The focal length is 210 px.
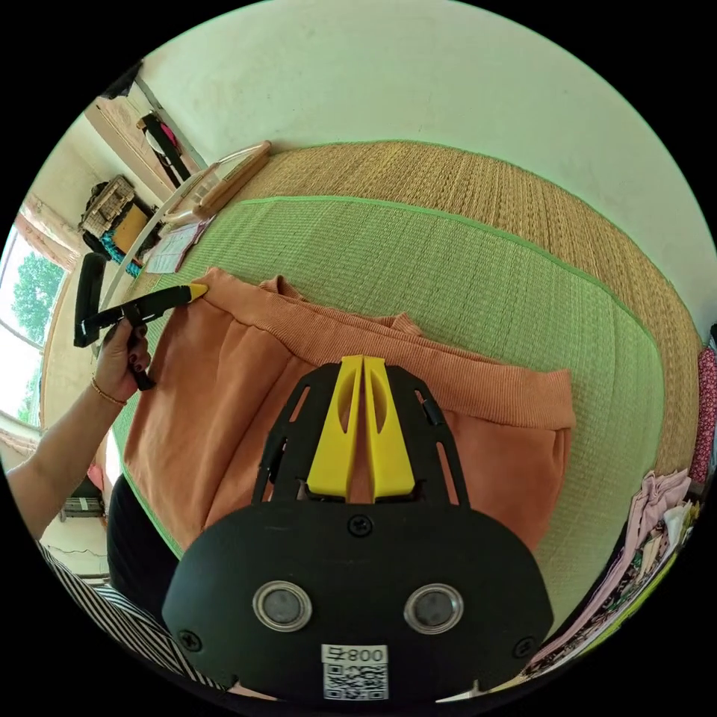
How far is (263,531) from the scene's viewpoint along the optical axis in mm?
40

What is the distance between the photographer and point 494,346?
0.141 metres

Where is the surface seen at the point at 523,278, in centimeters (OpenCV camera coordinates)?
(13.8, -7.2, 13.8)

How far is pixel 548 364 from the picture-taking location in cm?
13.1

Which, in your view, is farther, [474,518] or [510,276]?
[510,276]

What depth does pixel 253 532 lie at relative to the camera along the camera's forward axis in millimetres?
40

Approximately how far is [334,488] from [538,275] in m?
0.219

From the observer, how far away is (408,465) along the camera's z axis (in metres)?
0.065

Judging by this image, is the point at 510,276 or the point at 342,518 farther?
the point at 510,276

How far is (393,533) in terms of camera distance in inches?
1.66

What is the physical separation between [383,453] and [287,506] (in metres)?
0.036

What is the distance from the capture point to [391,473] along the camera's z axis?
6.3cm

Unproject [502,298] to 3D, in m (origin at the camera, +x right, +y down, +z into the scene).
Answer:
(0.112, -0.051, 0.140)

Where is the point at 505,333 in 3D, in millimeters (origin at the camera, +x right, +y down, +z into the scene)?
(112, -23, 140)

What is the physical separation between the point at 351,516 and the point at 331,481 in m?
0.016

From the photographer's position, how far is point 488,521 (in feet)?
0.138

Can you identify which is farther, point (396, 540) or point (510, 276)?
point (510, 276)

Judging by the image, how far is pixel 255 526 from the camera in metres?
0.041

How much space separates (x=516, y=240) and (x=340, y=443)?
0.705 feet

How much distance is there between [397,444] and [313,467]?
0.031 meters

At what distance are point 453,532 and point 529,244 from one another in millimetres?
224
